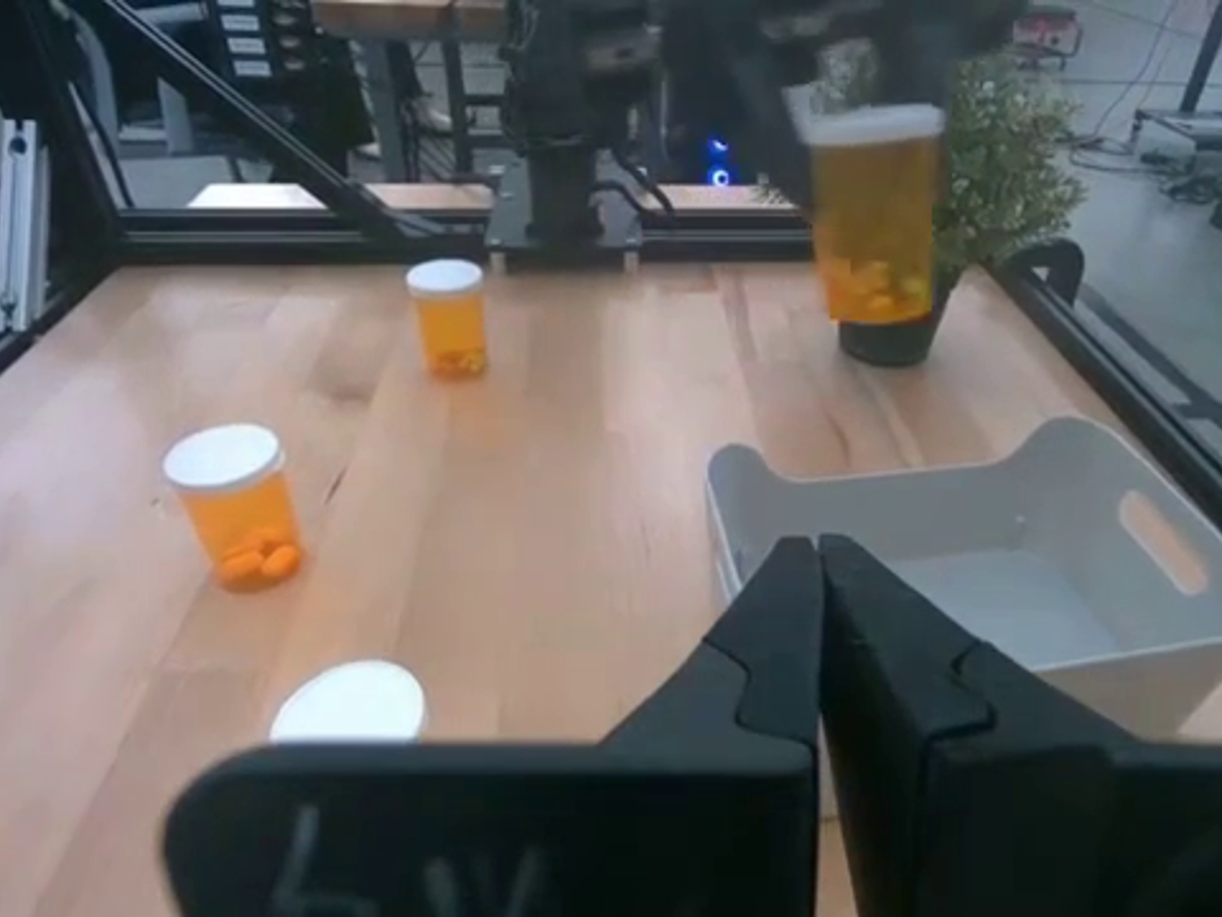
What's the real length of the pill bottle seen at (227, 459), longest dimension? Roughly 76 mm.
What's the z-distance of the white cap seen at (357, 704) from the camera? Roughly 259 mm.
Give the depth of the pill bottle seen at (227, 459) relative to the camera. Roughly 355 mm.
Roughly how far is the pill bottle seen at (227, 459) from the white cap seen at (357, 704) in the actual scene? Roughly 159 mm.
